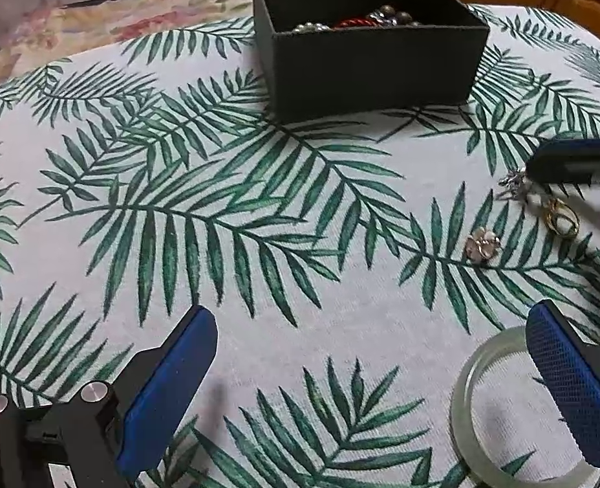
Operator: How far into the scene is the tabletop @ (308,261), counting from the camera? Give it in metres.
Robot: 0.169 meters
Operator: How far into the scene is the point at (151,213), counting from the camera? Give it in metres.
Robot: 0.185 meters
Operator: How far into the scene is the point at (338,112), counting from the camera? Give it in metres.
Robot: 0.222 meters
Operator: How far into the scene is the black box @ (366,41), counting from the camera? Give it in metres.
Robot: 0.183 meters
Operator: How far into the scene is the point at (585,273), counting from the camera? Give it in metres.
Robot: 0.157 meters
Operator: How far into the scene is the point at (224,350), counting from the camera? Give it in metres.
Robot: 0.147 meters
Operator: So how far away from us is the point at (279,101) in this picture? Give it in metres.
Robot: 0.206 meters
